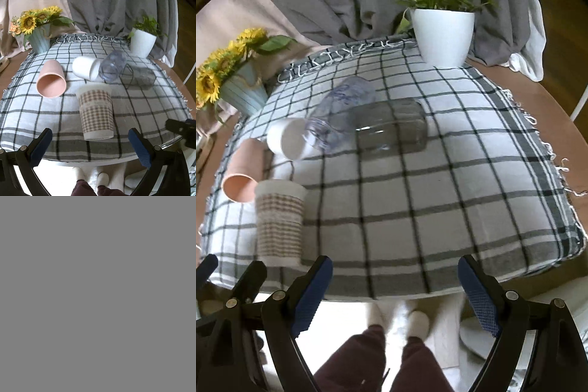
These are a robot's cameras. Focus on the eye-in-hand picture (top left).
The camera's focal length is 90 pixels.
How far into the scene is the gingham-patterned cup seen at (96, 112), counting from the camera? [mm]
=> The camera is 146 mm from the gingham-patterned cup seen at (96, 112).
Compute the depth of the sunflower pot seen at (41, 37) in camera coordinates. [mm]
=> Estimated at 317 mm.
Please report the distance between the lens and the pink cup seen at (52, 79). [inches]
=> I'd estimate 9.7 in.
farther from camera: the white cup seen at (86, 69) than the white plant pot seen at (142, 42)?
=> no
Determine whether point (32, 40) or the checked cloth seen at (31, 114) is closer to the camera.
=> Pretty sure it's the checked cloth seen at (31, 114).
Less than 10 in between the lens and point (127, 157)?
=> yes
